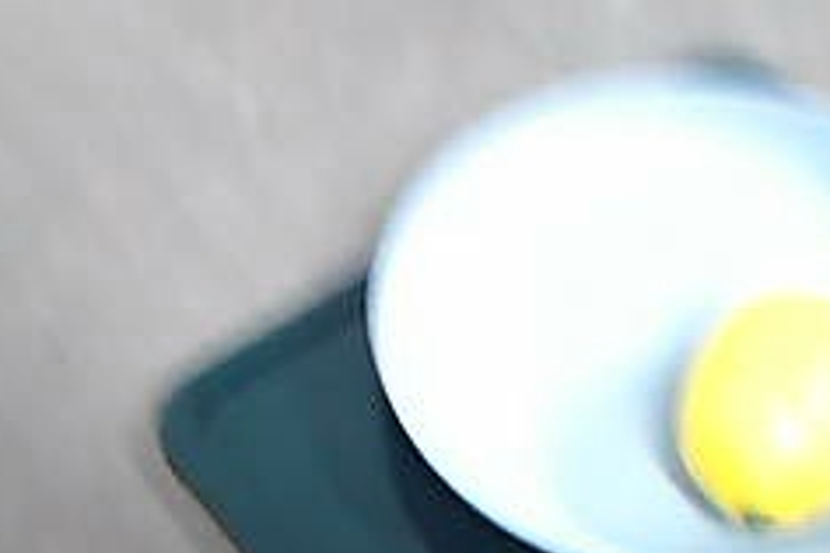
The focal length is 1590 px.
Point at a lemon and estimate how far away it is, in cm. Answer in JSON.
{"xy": [782, 386], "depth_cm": 45.2}
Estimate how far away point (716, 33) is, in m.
0.635
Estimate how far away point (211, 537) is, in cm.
50.8
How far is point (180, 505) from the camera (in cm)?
51.5
